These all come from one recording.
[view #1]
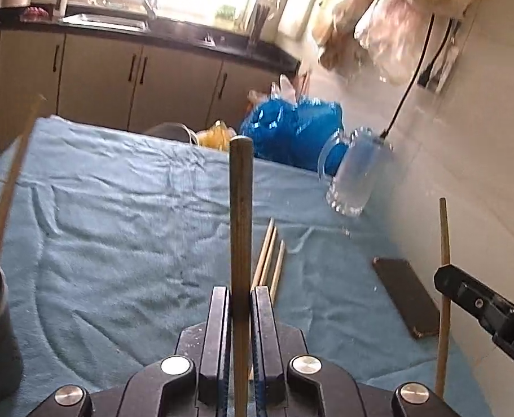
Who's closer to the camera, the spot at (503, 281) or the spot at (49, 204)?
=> spot at (49, 204)
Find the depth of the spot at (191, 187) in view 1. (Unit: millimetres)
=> 550
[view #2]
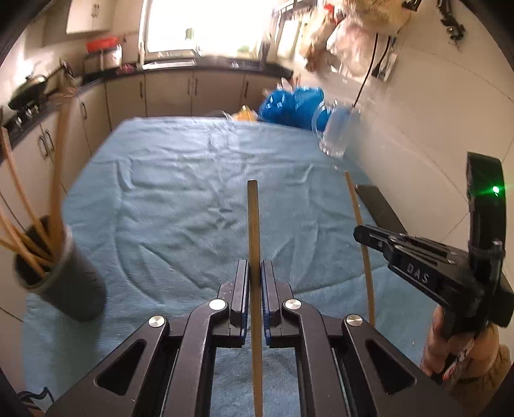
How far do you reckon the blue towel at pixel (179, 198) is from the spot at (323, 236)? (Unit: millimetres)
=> 238
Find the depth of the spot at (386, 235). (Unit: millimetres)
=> 153
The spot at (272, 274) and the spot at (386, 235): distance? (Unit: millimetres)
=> 122
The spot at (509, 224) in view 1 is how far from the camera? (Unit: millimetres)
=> 489
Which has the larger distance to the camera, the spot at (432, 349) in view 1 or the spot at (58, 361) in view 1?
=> spot at (432, 349) in view 1
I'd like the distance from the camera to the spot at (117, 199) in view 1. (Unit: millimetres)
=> 463
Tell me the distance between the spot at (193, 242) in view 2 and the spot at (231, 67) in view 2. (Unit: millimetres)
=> 1393
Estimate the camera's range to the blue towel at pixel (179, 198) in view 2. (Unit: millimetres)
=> 296
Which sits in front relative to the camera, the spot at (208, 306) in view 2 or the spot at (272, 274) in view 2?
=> spot at (208, 306) in view 2
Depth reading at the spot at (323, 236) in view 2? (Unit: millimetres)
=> 304
